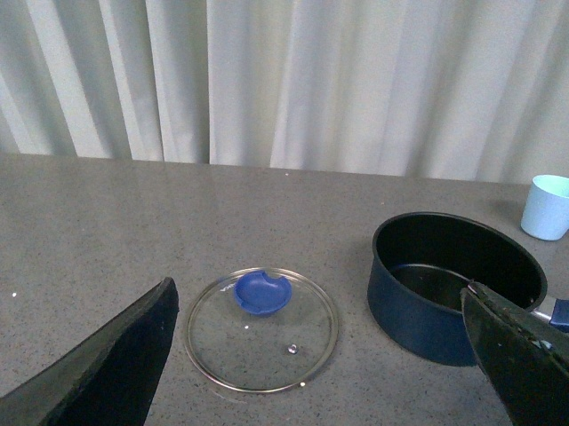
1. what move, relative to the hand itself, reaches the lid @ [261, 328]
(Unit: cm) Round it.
left: 3 / down: 23 / forward: 20
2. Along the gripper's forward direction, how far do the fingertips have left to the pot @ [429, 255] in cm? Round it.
30
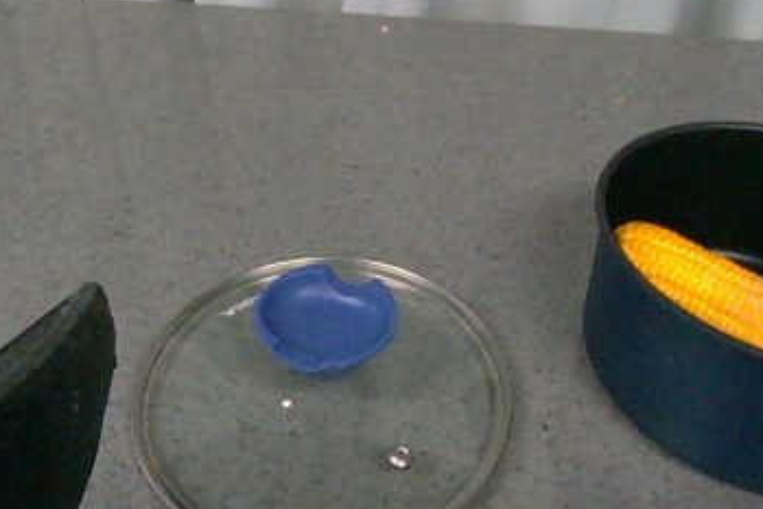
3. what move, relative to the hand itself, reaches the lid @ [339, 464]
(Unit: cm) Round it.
left: 2 / down: 23 / forward: 17
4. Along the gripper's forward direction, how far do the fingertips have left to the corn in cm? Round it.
22
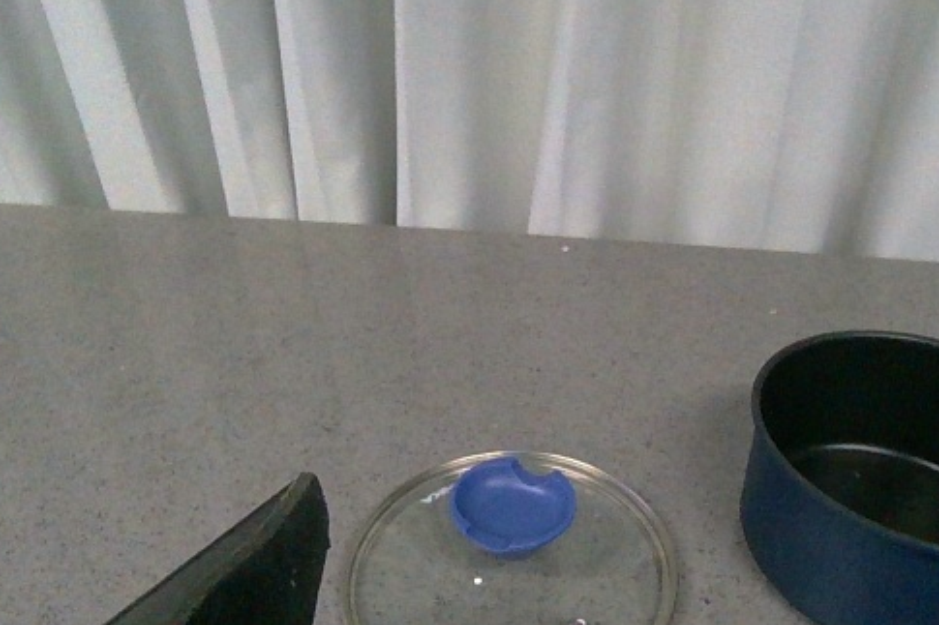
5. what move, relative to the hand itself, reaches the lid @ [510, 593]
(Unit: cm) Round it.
left: 3 / down: 23 / forward: 19
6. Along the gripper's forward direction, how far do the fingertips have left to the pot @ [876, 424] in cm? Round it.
30
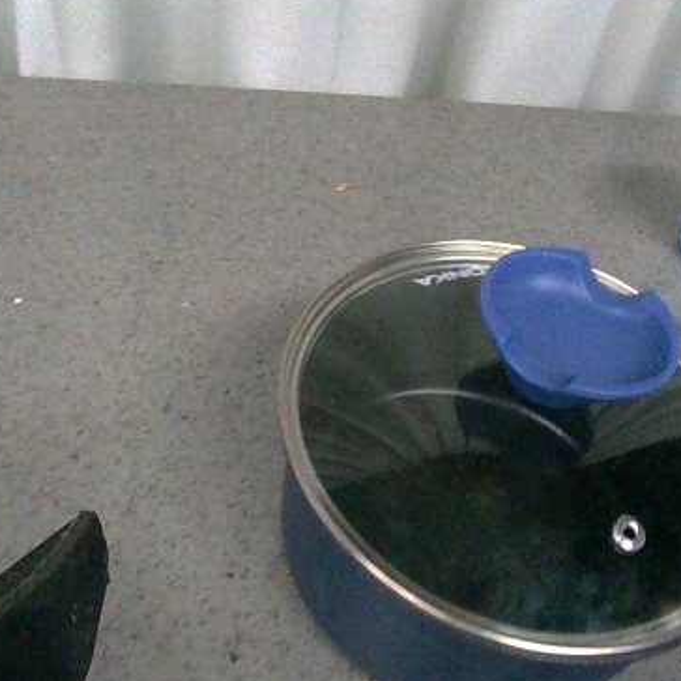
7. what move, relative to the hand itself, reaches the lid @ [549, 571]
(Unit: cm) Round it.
right: 6 / down: 9 / forward: 9
